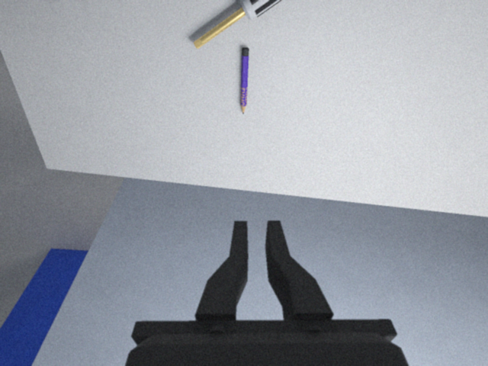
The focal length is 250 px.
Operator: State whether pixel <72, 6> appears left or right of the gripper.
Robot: left
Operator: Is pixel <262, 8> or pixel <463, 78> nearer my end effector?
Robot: pixel <262, 8>
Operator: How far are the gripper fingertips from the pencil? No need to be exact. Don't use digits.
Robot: twenty-six centimetres
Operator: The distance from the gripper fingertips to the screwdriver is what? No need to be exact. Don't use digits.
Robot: twenty-six centimetres
